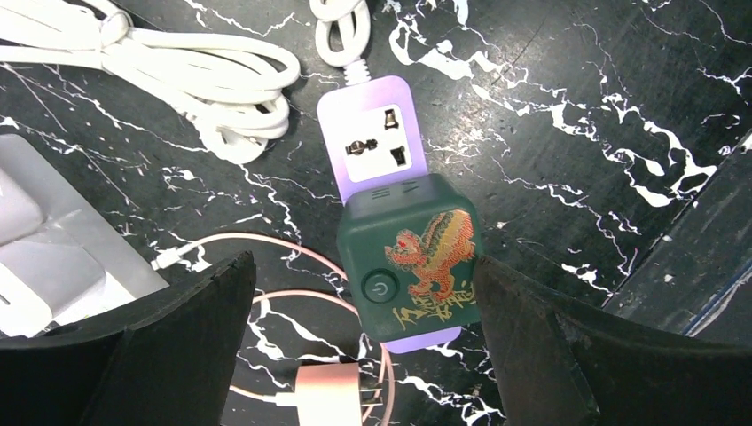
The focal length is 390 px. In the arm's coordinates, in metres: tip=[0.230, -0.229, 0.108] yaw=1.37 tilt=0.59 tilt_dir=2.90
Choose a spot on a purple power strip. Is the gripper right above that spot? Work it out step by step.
Purple power strip: at (372, 151)
Spot straight below the gripper: (362, 258)
Offset right in the picture: about 0.006 m
Offset up in the picture: about 0.035 m
Picture right, in the arm's axes = (cos(yaw), sin(yaw)) = (cos(1.37), sin(1.37)) = (0.199, 0.980)
Picture up, in the arm's axes = (-sin(yaw), cos(yaw)) = (-0.980, 0.199)
Move = offset right * picture right + offset up * picture up = 0.006 * (0.199, 0.980) + 0.035 * (-0.980, 0.199) = (-0.033, 0.013) m
Goal = tip + move = (0.230, -0.229) + (-0.033, 0.013) = (0.197, -0.216) m
Length of the move = sqrt((-0.033)^2 + 0.013^2) = 0.035 m
Lined up (within 0.02 m)? 0.035 >= 0.02, so no
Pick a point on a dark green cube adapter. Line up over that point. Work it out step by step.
Dark green cube adapter: at (412, 265)
Spot straight below the gripper: (362, 258)
Offset right in the picture: about 0.020 m
Offset up in the picture: about -0.003 m
Picture right, in the arm's axes = (cos(yaw), sin(yaw)) = (cos(1.37), sin(1.37)) = (0.199, 0.980)
Picture up, in the arm's axes = (-sin(yaw), cos(yaw)) = (-0.980, 0.199)
Move = offset right * picture right + offset up * picture up = 0.020 * (0.199, 0.980) + (-0.003) * (-0.980, 0.199) = (0.007, 0.019) m
Goal = tip + move = (0.230, -0.229) + (0.007, 0.019) = (0.237, -0.210) m
Length of the move = sqrt(0.007^2 + 0.019^2) = 0.02025 m
Lined up before the move (within 0.02 m)? 0.02025 >= 0.02, so no
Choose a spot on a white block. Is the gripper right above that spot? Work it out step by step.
White block: at (35, 265)
Spot straight below the gripper: (362, 258)
Offset right in the picture: about -0.157 m
Offset up in the picture: about -0.016 m
Picture right, in the arm's axes = (cos(yaw), sin(yaw)) = (cos(1.37), sin(1.37)) = (0.199, 0.980)
Picture up, in the arm's axes = (-sin(yaw), cos(yaw)) = (-0.980, 0.199)
Move = offset right * picture right + offset up * picture up = -0.157 * (0.199, 0.980) + (-0.016) * (-0.980, 0.199) = (-0.016, -0.157) m
Goal = tip + move = (0.230, -0.229) + (-0.016, -0.157) = (0.214, -0.386) m
Length of the move = sqrt((-0.016)^2 + (-0.157)^2) = 0.158 m
Lined up (within 0.02 m)? 0.158 >= 0.02, so no
